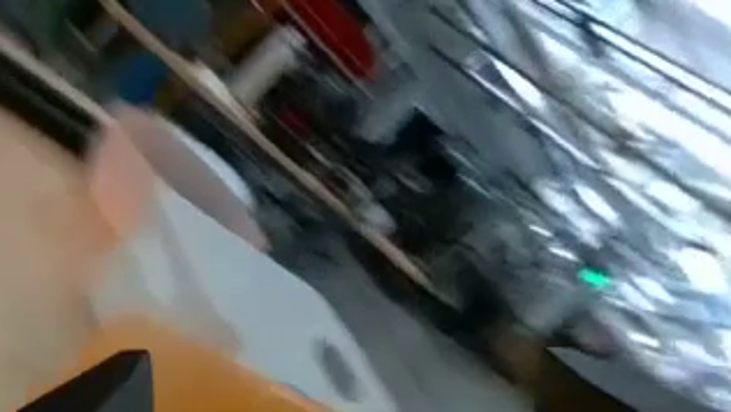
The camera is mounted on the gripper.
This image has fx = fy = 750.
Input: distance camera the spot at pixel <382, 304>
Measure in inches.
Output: About 209.1 inches from the camera.
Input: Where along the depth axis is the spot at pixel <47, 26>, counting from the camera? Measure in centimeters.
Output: About 393.5 centimeters from the camera.
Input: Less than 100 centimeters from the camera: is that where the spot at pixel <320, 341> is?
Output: yes
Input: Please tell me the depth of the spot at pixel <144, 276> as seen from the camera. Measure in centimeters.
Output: Maybe 42.5 centimeters.
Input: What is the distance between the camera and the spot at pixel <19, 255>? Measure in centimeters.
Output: About 42.9 centimeters from the camera.
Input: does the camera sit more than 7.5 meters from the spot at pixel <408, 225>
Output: no
